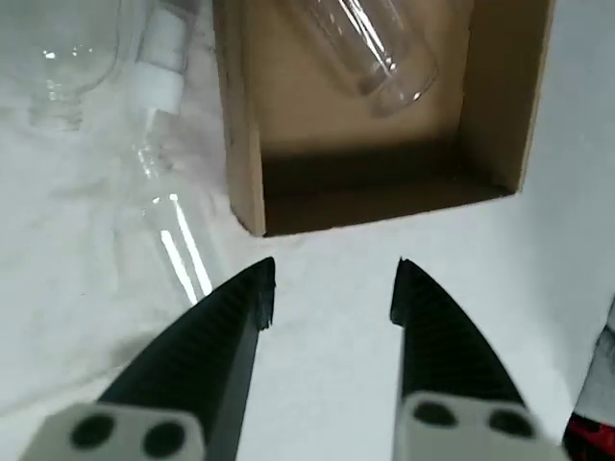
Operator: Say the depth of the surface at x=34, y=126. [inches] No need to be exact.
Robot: 7 in.
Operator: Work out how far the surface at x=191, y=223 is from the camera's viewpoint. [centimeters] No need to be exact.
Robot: 22 cm.
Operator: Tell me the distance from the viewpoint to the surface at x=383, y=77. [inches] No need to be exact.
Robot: 9 in.
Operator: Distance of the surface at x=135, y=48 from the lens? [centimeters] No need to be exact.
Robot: 20 cm.
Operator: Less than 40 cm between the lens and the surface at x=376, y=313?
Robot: Yes.
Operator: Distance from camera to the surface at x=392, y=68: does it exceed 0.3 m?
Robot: No.
